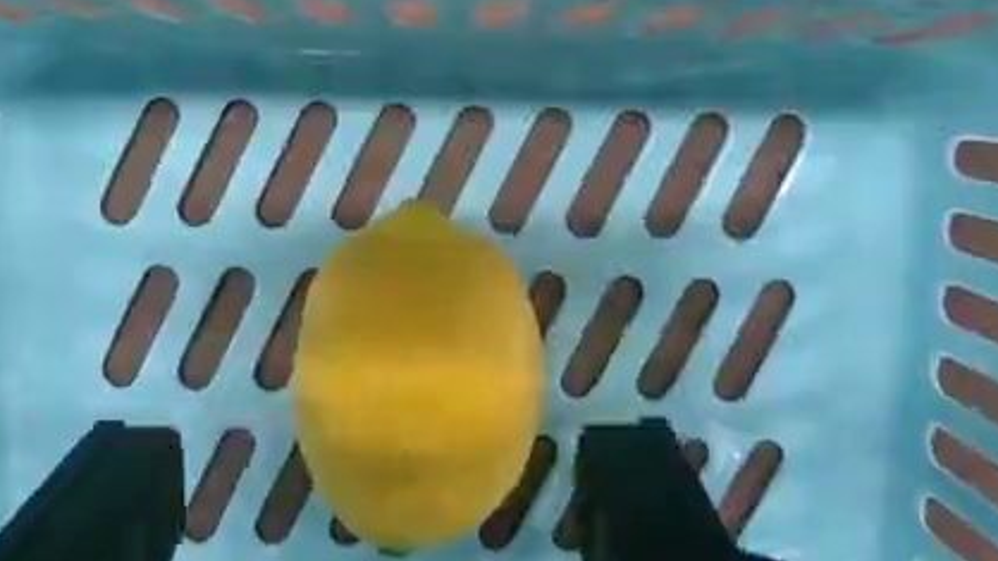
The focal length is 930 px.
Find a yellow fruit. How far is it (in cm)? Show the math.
Location: (416, 371)
Endpoints: (390, 214), (446, 546)
Apparent size = √((446 - 390)² + (546 - 214)²) = 337 px
Physical size ≈ 8.0 cm
Distance = focal length × physical size / apparent size = 930 × 8.0 / 337 = 22.1 cm
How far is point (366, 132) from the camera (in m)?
0.26
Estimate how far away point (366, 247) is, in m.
0.22
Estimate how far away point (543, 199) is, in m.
0.26
